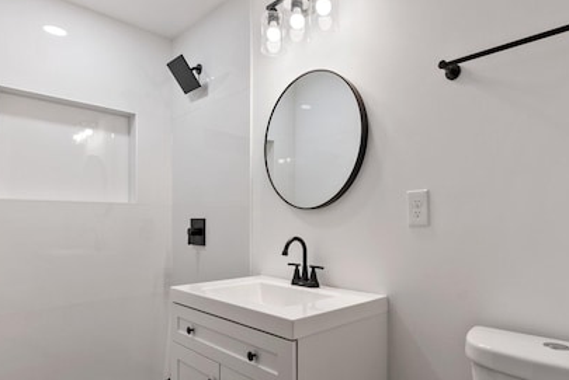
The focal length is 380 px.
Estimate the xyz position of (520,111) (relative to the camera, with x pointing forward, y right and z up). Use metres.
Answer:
(1.09, 0.69, 0.23)

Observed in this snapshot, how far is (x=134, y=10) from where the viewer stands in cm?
250

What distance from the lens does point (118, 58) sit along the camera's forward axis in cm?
259

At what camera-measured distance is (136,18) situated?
2.59m

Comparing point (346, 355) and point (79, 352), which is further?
point (79, 352)

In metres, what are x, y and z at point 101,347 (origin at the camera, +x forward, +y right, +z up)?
(2.34, -1.09, -0.96)

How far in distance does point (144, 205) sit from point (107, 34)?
3.45 ft

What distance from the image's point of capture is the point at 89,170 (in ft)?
8.13

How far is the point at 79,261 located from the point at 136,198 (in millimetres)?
506

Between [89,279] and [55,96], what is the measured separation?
1.05m

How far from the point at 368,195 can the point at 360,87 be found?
1.43 feet

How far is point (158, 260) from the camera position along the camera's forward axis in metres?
2.63

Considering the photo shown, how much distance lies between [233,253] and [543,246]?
152cm

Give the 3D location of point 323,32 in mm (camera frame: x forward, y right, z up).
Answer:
(1729, 180, 667)

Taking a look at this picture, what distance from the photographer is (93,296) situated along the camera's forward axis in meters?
2.34

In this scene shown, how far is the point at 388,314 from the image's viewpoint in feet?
4.41

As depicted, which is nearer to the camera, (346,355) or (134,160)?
(346,355)

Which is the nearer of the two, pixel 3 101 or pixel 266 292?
pixel 266 292

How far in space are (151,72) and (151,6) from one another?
1.38 feet

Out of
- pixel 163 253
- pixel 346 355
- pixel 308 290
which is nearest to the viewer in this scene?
pixel 346 355

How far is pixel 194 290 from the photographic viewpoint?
1.53 meters

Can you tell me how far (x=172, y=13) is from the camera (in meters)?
2.52

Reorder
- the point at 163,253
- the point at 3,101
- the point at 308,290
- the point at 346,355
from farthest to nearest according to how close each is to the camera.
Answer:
the point at 163,253 > the point at 3,101 > the point at 308,290 > the point at 346,355
